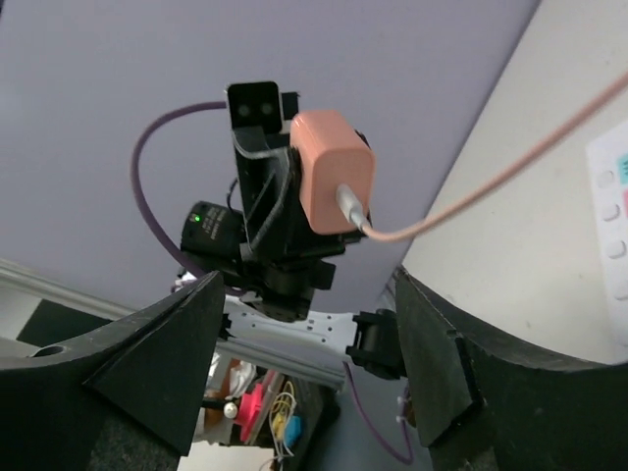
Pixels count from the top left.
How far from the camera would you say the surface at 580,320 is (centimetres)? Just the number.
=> 40.7
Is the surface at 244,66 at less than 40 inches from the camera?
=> yes
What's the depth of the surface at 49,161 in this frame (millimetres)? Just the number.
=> 726
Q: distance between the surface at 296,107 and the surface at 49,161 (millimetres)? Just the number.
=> 643
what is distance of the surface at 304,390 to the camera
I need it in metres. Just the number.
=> 1.041
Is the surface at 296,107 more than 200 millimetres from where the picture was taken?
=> yes
